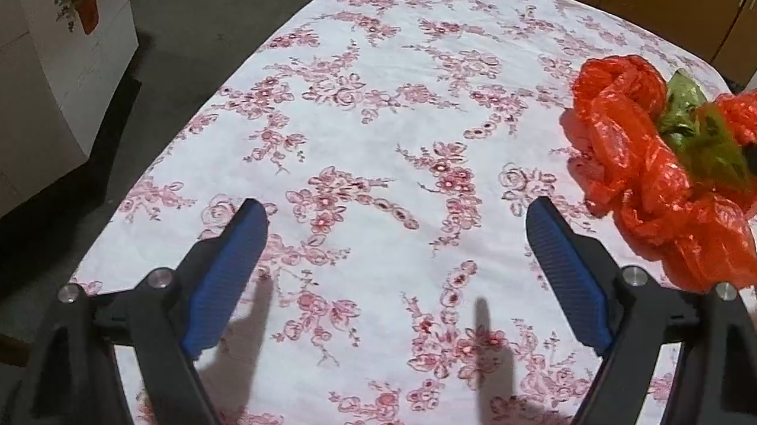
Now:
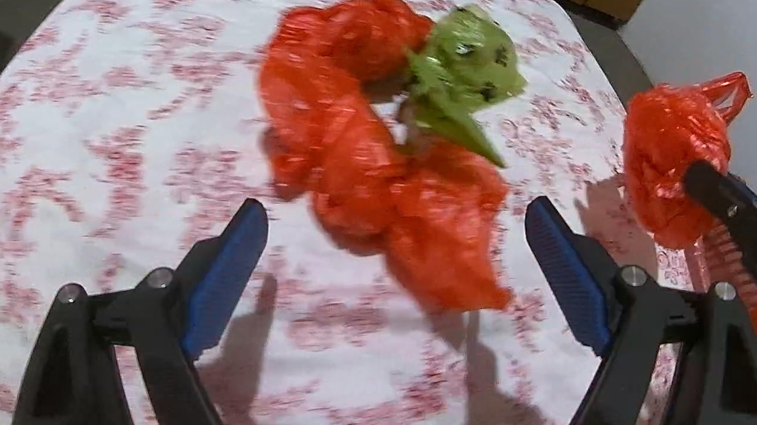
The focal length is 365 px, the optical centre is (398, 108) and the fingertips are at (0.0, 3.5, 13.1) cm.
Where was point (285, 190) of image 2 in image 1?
[594, 209]
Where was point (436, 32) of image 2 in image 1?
[671, 92]
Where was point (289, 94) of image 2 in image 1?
[618, 129]
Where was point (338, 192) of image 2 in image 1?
[656, 209]
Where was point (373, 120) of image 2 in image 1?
[672, 155]
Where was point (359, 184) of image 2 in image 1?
[672, 202]
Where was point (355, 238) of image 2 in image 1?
[651, 246]
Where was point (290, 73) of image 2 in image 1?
[616, 114]
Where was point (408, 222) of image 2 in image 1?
[696, 230]
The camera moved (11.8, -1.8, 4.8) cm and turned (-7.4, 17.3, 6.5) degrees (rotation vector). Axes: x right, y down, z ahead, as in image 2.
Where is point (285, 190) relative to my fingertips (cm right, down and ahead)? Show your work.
In image 1: (594, 209)
Lens distortion: too large to triangulate
Depth ≈ 17.5 cm
Right of the camera ≈ -5.7 cm
Down from the camera ≈ 4.1 cm
Offset = (right, down, depth) - fingertips = (-5.7, 4.1, 17.5) - (0.0, 3.5, 13.1) = (-5.7, 0.6, 4.4) cm
Between the fingers? no
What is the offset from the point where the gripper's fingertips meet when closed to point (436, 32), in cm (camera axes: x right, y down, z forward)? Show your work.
In image 1: (671, 92)
Lens distortion: too large to triangulate
Depth ≈ 23.7 cm
Right of the camera = (x - centre x) × depth / focal length = (436 - 398) × 23.7 / 365 = 2.5 cm
Down from the camera = (y - centre y) × depth / focal length = (32 - 108) × 23.7 / 365 = -4.9 cm
Offset = (right, down, depth) - fingertips = (2.5, -4.9, 23.7) - (0.0, 3.5, 13.1) = (2.5, -8.4, 10.6) cm
Between the fingers? no
